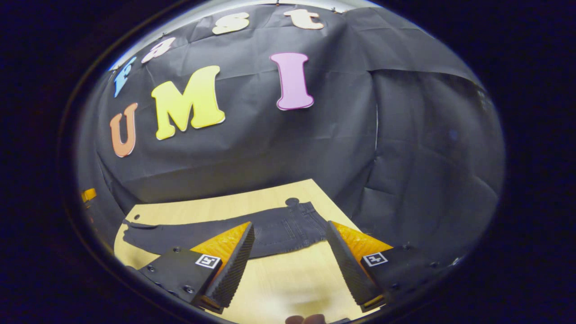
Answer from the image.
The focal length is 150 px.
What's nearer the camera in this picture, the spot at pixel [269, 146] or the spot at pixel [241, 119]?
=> Should be the spot at pixel [241, 119].
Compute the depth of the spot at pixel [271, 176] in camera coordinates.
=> It's 25.6 inches away.
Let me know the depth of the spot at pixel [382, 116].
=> 23.0 inches, roughly.
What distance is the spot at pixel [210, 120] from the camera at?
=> 18.9 inches.
